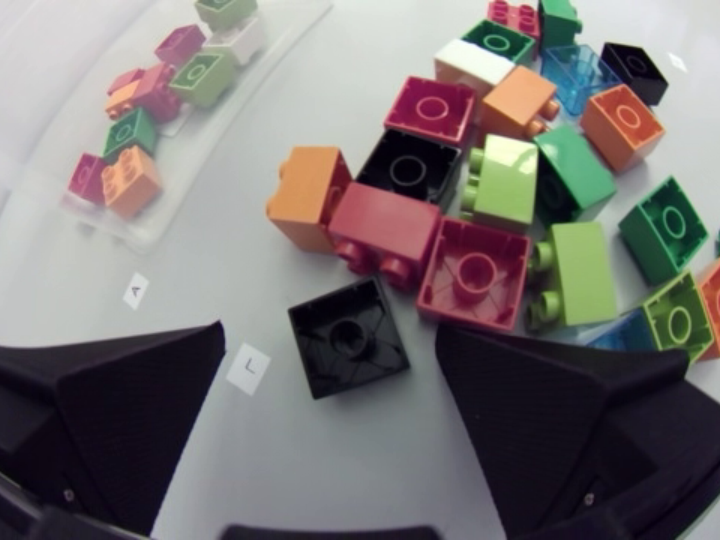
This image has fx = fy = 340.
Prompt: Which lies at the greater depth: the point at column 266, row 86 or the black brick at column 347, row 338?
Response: point at column 266, row 86

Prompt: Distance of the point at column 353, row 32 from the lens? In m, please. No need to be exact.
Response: 0.18

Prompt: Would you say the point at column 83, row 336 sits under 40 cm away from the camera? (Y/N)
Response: Y

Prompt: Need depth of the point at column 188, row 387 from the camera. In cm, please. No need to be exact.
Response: 8

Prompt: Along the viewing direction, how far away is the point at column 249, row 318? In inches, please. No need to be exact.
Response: 5

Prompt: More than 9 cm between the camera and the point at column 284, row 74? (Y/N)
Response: Y

